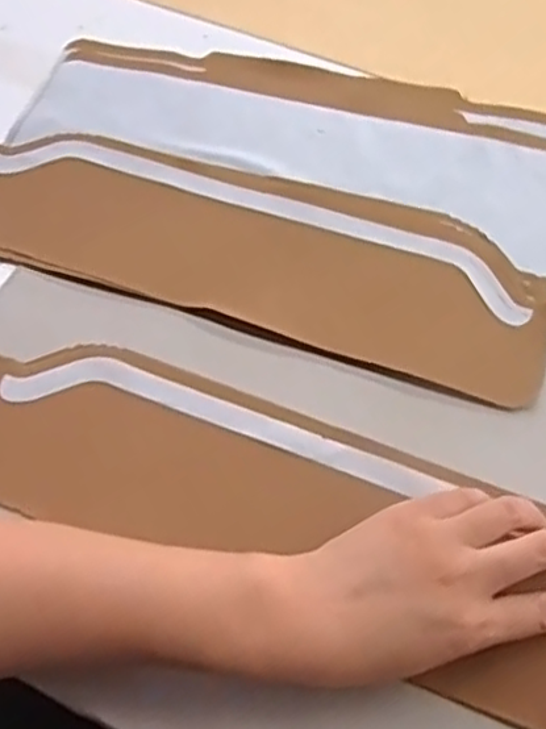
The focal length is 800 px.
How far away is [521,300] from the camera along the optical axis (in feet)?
1.604

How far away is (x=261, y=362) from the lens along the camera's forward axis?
0.494 m

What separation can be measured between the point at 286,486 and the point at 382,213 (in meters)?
0.195

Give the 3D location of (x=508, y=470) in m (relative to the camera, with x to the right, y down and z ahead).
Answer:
(0.134, 0.059, 0.451)

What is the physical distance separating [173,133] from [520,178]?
0.252 m

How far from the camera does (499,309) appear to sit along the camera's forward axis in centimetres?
49.0

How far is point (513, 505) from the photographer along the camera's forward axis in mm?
394

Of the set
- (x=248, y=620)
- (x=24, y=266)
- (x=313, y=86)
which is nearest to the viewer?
(x=248, y=620)

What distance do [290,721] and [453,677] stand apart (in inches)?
3.21

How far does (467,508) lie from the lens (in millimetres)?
395

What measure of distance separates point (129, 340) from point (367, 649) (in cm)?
23.6

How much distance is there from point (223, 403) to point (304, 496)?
2.99 inches

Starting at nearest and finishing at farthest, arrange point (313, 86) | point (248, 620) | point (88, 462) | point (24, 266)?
1. point (248, 620)
2. point (88, 462)
3. point (24, 266)
4. point (313, 86)

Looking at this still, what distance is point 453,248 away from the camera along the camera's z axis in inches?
20.10

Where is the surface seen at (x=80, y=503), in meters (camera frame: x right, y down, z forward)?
(-0.106, 0.075, 0.464)

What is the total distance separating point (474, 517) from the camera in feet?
1.283

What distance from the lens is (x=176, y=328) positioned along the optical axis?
0.509 m

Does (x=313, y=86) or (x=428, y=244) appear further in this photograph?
(x=313, y=86)

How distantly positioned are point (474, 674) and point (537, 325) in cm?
20.2

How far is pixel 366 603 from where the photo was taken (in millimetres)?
375

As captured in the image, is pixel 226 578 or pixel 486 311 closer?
pixel 226 578

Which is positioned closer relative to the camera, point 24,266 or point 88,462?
point 88,462

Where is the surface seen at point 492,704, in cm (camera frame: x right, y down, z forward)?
(10.6, 16.2, 39.5)
